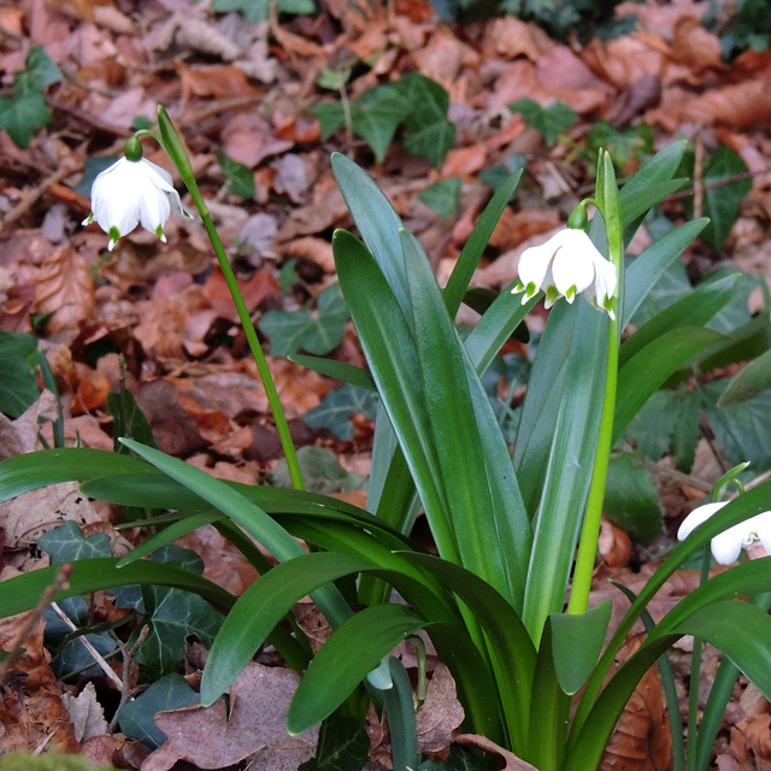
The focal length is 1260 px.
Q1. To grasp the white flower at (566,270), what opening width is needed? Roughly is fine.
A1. Approx. 25 mm

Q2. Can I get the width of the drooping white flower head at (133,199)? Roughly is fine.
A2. Approx. 27 mm

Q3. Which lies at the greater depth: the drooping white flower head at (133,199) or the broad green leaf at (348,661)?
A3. The drooping white flower head

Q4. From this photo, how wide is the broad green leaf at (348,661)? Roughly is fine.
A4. Approx. 13 mm

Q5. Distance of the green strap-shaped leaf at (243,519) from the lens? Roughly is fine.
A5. Approx. 332 mm

